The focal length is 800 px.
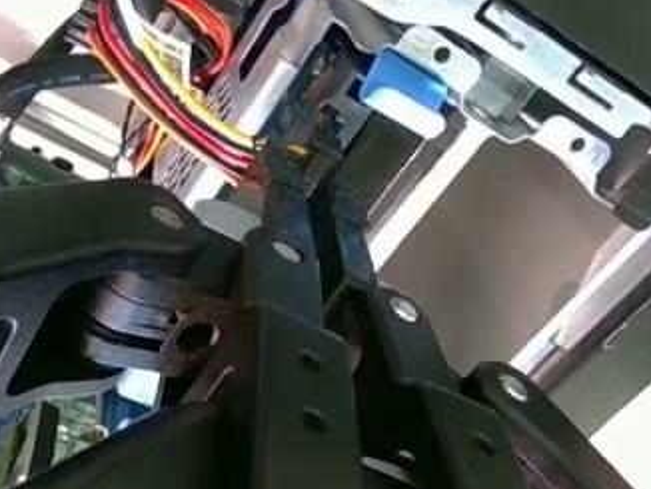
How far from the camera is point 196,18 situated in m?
0.20

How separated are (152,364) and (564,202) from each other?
0.468 ft

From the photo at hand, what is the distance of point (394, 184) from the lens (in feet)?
0.56

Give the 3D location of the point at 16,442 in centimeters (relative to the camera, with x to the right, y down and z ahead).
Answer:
(-13.1, 8.4, 32.2)

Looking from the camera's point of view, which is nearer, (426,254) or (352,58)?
(352,58)

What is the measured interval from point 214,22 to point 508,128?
78 millimetres

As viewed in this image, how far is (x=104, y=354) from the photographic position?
0.11m

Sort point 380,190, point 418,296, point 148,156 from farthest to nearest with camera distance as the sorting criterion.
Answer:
1. point 418,296
2. point 148,156
3. point 380,190

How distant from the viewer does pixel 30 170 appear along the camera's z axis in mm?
308

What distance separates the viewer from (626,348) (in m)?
0.17

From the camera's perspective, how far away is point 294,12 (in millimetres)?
182

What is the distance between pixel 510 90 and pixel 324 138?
39 millimetres

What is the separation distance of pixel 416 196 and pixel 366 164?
0.01 meters

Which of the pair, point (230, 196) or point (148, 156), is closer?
point (230, 196)

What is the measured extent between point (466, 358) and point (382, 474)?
146mm

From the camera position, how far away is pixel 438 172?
0.17 metres

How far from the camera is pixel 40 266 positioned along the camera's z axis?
8.9 cm

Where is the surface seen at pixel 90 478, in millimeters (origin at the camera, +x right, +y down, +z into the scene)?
(-22, 22, 71)

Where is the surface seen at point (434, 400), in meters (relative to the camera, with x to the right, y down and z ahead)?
(0.013, 0.019, 0.100)

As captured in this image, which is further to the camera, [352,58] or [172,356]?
[352,58]

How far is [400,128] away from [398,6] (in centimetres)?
3.3

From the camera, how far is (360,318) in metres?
0.12

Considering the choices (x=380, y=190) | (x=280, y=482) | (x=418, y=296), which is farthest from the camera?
(x=418, y=296)
